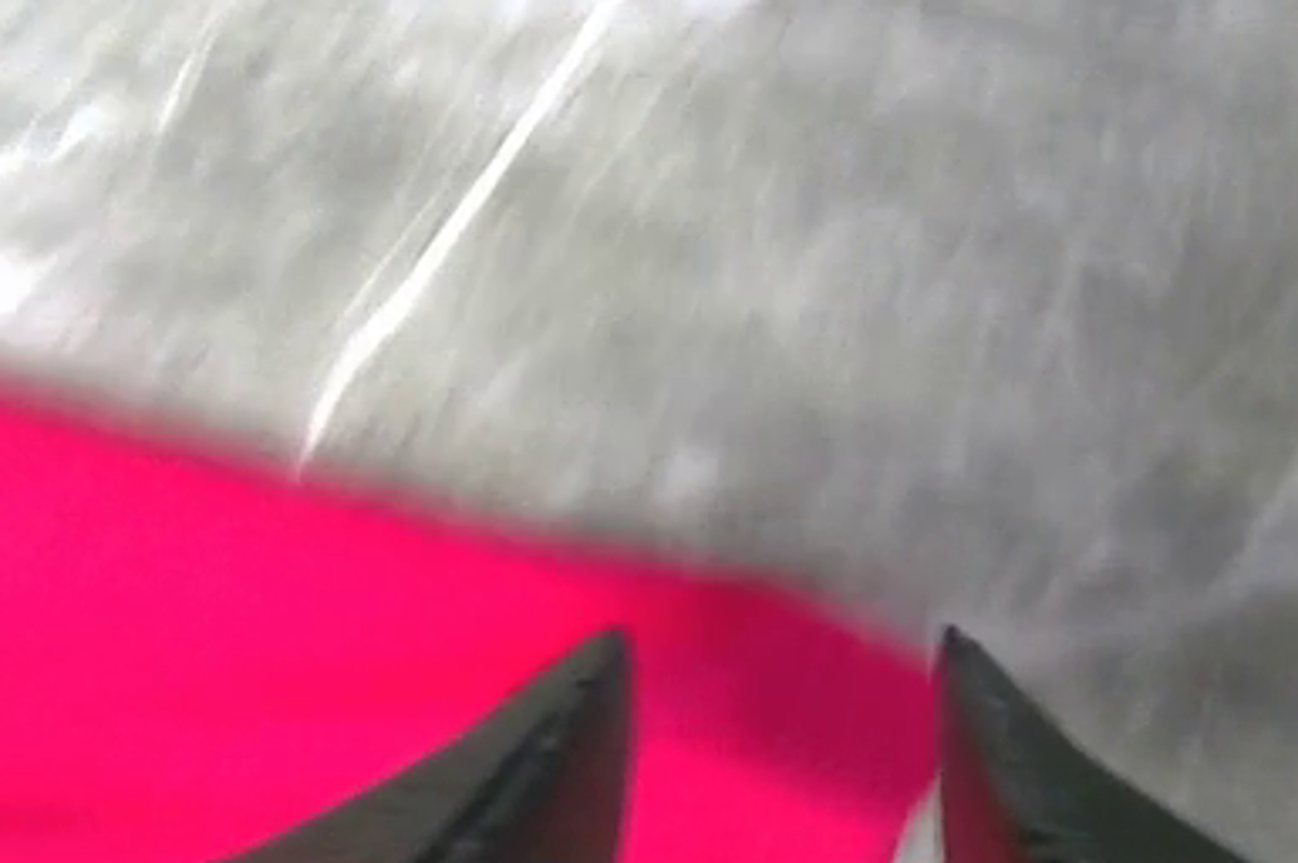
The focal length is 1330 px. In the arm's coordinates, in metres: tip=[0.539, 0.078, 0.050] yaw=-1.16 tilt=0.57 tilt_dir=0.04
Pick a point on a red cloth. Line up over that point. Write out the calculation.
Red cloth: pixel (45, 662)
Spot straight below the gripper: (736, 566)
Error right in the image ≈ -0.086 m
Error up in the image ≈ -0.004 m
Image right, in the arm's axes = (cos(yaw), sin(yaw)) = (cos(-1.16), sin(-1.16)) = (0.399, -0.917)
Image up, in the arm's axes = (-sin(yaw), cos(yaw)) = (0.917, 0.399)
Move = error right · image right + error up · image up = -0.086 · (0.399, -0.917) + (-0.004) · (0.917, 0.399) = (-0.038, 0.077) m
New position = tip + move = (0.539, 0.078) + (-0.038, 0.077) = (0.501, 0.155) m
Distance to move = √((-0.038)² + 0.077²) = 0.086 m
Lined up before moving (within 0.02 m)? 0.086 ≥ 0.02, so no
